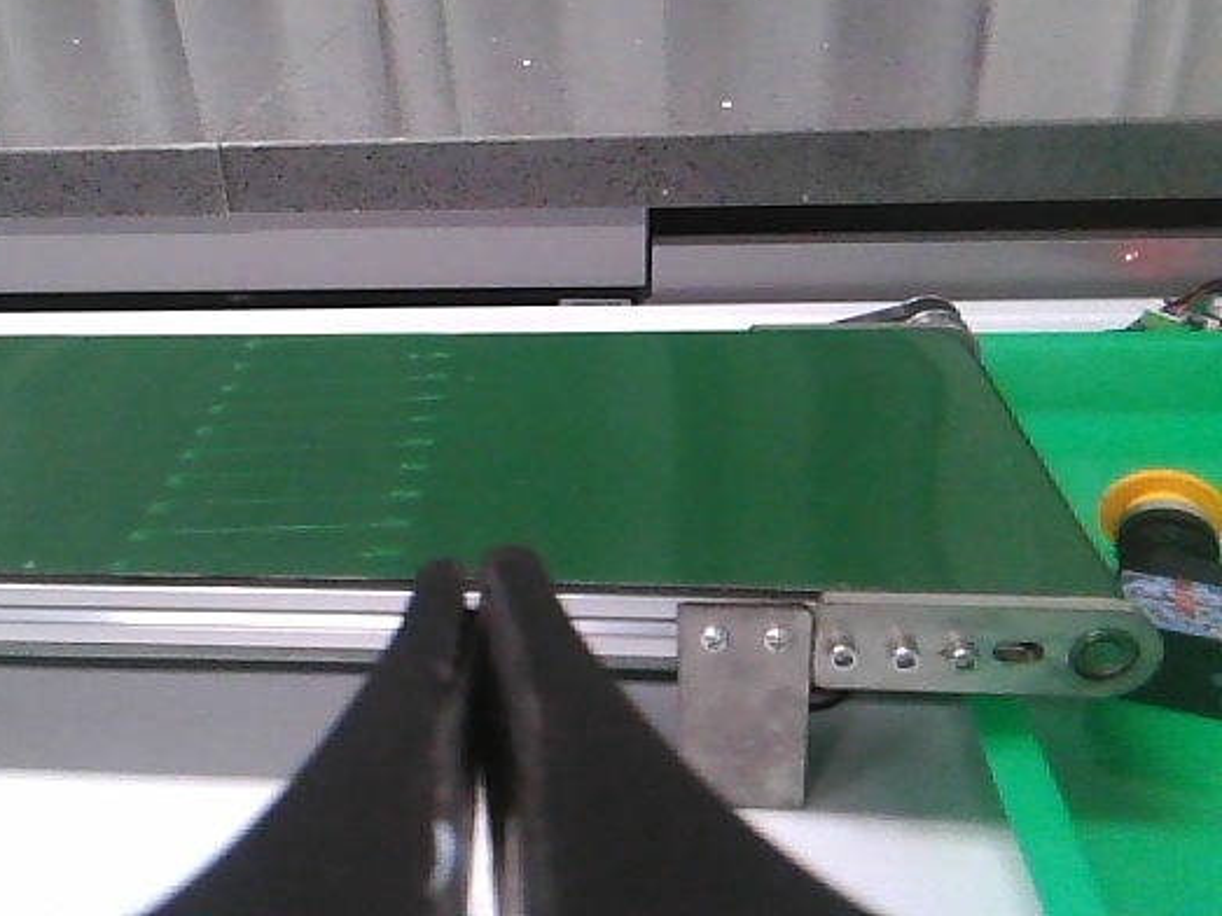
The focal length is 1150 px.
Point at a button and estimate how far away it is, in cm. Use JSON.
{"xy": [1164, 538], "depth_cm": 36.5}
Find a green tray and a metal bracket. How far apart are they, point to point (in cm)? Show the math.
Green tray: at (1106, 802), depth ~ 31.4 cm
Metal bracket: at (755, 692), depth ~ 30.4 cm
Offset in the image plane ~ 10.2 cm
Depth offset = 31.4 - 30.4 = 1.0 cm
Straight-line distance = sqrt(offset in the image plane**2 + depth offset**2) = sqrt(10.2**2 + 1.0**2) = 10.2 cm
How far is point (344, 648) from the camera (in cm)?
31.9
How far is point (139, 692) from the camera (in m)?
0.380
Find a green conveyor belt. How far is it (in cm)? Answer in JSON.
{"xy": [360, 452], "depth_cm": 37.1}
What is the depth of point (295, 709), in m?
0.369
